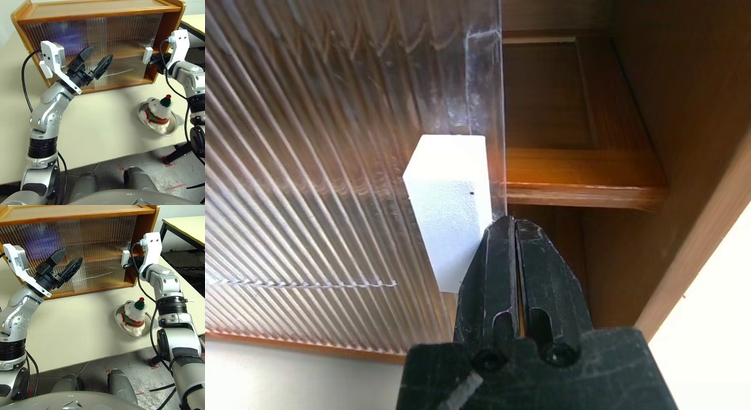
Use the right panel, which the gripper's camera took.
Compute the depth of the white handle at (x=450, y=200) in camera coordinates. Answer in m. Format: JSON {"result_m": 0.092}
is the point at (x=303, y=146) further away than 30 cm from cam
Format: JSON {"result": false}
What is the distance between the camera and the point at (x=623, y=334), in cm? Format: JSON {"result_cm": 6.3}
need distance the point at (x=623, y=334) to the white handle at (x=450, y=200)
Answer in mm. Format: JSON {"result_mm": 53}
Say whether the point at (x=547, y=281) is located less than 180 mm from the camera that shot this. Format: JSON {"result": true}
